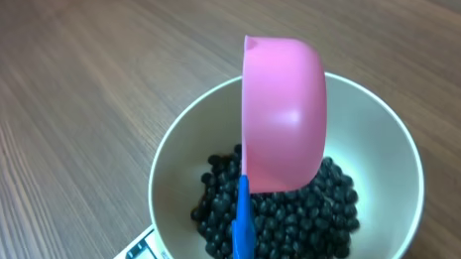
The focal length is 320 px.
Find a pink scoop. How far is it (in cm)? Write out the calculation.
Pixel: (284, 71)
Endpoints: (242, 115), (325, 115)
Span in the image = 325 - 242 = 83 px
Physical span: about 3.3 cm
Depth = focal length * physical span / span in the image = 320 * 3.3 / 83 = 12.7 cm
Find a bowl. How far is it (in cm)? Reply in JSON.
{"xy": [369, 147], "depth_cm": 23.3}
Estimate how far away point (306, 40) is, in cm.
39.3
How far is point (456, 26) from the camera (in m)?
0.365
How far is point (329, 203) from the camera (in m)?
0.240
